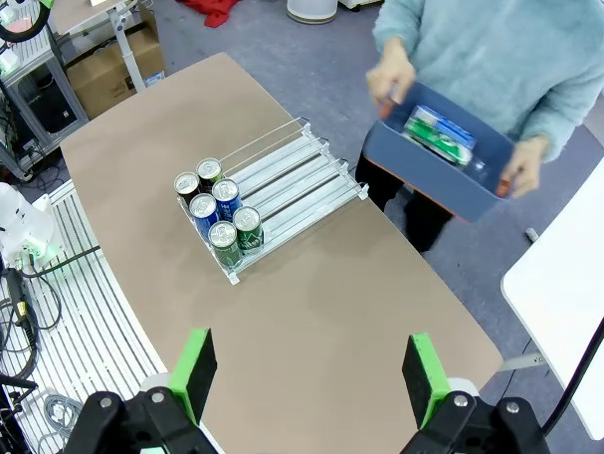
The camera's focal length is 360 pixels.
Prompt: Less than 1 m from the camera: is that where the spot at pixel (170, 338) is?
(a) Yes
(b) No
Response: a

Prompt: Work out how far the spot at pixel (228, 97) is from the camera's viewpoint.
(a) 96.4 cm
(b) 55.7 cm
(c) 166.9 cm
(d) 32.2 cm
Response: a

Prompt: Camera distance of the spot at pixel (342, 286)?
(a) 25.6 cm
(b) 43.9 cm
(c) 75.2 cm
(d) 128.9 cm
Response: c

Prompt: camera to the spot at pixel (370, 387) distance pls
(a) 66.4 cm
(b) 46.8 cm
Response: a

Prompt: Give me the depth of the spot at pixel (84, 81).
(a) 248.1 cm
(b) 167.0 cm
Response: b

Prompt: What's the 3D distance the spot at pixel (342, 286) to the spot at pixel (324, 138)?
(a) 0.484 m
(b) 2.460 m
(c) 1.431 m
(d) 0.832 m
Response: c

